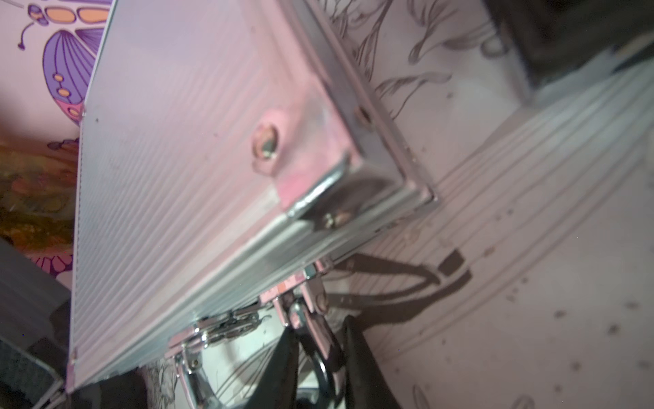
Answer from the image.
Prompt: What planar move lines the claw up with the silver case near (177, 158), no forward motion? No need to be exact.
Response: Left 5 cm, up 6 cm

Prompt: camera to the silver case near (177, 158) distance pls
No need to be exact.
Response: 8 cm

